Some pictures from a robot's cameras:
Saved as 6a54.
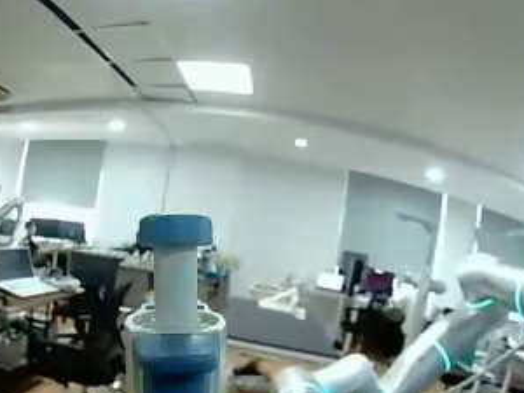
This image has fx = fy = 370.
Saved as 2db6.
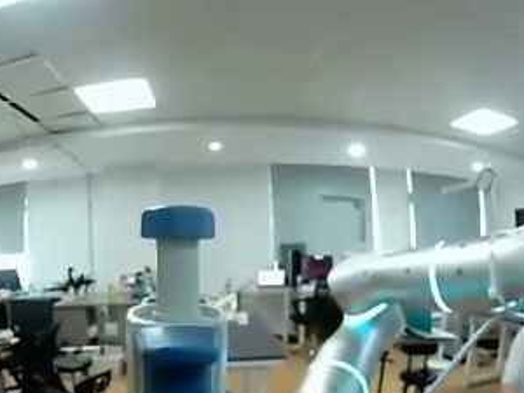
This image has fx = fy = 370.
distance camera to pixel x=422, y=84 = 9.7 ft
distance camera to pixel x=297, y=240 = 18.0 ft
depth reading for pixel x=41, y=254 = 15.3 ft
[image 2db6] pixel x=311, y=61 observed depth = 8.9 ft
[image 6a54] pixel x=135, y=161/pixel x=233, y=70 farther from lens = pixel x=135, y=161
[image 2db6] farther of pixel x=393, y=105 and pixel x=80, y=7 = pixel x=393, y=105
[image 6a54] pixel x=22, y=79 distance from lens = 10.1 ft
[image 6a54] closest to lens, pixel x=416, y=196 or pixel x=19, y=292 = pixel x=19, y=292
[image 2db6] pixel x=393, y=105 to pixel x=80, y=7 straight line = 9.3 ft
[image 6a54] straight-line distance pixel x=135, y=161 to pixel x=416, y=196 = 14.0 ft
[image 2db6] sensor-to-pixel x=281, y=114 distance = 12.6 ft
